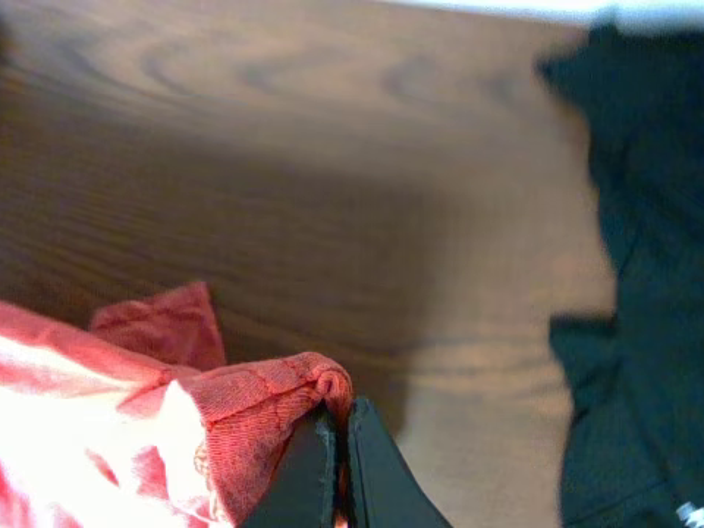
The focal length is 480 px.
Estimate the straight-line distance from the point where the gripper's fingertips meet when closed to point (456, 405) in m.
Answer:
0.32

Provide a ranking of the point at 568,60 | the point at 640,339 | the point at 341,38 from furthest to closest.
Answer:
the point at 341,38 > the point at 568,60 > the point at 640,339

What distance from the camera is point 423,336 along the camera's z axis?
0.40m

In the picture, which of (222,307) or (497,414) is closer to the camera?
(497,414)

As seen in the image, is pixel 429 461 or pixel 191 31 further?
pixel 191 31

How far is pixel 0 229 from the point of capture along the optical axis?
45.1cm

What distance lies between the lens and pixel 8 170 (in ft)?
1.51

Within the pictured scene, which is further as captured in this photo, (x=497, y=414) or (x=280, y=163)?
(x=280, y=163)

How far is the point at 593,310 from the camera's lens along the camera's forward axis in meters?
0.39

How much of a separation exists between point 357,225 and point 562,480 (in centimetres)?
26.1

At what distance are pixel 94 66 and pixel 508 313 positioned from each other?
1.516ft

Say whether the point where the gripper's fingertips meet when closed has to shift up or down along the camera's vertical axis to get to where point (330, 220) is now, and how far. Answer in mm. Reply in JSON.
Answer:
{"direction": "up", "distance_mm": 73}

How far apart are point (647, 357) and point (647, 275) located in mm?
64

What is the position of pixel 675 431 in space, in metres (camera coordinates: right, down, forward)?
(0.235, 0.122, 0.351)

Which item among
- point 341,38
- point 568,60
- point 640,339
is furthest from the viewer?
point 341,38

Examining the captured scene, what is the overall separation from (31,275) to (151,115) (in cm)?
19.1

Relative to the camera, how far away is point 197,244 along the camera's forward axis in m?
0.43

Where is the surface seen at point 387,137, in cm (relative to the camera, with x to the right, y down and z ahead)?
(3.2, -11.4, 42.9)

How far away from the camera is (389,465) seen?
0.07 m

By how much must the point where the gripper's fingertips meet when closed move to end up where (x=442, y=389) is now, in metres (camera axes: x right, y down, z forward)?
(0.077, 0.068, 0.297)

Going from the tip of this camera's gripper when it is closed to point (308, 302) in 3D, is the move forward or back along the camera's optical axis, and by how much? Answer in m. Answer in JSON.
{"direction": "forward", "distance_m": 0.318}

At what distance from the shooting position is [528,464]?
0.38 meters

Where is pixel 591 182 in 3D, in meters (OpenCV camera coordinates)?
(0.202, -0.069, 0.406)

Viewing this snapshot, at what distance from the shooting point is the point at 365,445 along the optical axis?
2.85 inches

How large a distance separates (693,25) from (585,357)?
28.4 cm

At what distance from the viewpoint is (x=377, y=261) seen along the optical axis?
413 millimetres

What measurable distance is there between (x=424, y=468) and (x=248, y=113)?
0.35 metres
